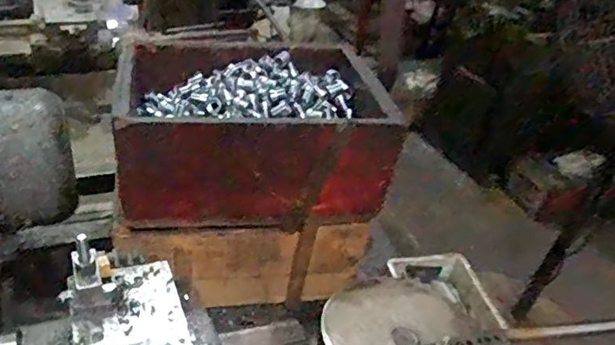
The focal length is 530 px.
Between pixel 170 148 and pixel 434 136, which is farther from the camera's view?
pixel 434 136

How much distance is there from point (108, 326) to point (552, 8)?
243.8 cm

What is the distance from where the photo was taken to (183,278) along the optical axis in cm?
71.4

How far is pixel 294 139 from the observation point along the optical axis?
634mm

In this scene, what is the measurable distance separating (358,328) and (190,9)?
41.35 inches

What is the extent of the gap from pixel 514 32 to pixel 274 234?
226.0cm

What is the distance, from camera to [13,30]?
1.248 metres

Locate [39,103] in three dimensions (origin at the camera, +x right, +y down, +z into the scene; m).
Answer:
(-0.359, -0.094, 0.674)

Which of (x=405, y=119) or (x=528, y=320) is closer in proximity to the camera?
(x=528, y=320)

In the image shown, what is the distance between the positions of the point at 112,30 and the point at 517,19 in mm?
1862

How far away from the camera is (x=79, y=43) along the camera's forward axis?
1.141m

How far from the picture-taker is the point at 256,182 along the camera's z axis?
669 mm

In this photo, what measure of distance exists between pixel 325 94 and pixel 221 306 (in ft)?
1.106

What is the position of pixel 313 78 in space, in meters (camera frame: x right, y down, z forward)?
(0.003, -0.134, 0.802)

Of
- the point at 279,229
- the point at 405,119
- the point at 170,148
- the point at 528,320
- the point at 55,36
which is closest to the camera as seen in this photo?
the point at 170,148

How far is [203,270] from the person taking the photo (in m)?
0.719

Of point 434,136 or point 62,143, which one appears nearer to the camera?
point 62,143

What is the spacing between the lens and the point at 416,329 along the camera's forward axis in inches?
25.58

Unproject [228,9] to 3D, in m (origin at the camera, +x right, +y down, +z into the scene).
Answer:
(-0.213, -0.417, 1.403)

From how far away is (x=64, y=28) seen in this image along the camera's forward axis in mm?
1119

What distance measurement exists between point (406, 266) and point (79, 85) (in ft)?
2.713

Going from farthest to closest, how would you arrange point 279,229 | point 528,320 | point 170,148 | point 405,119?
point 405,119 → point 528,320 → point 279,229 → point 170,148

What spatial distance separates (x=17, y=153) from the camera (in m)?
0.635
